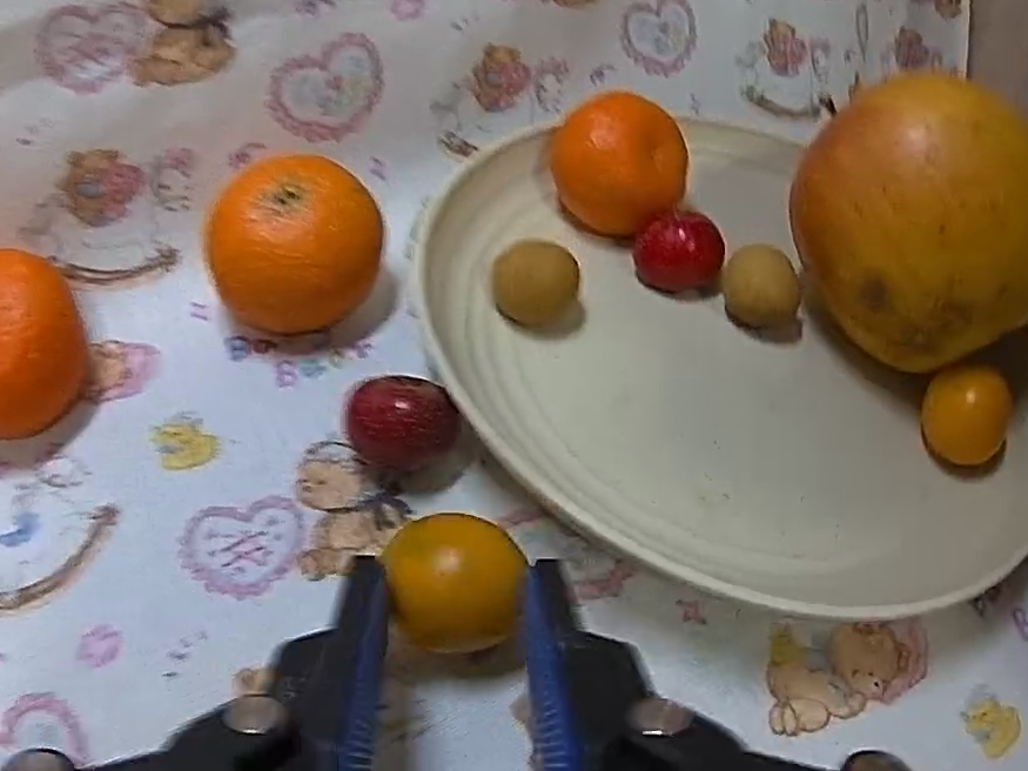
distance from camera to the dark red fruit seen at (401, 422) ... 0.157 metres.
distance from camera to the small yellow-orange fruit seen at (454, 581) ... 0.111 metres.
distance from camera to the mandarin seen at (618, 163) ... 0.203 metres.
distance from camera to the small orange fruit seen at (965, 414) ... 0.153 metres.
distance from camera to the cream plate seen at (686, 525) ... 0.158 metres.
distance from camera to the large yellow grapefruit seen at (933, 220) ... 0.140 metres.
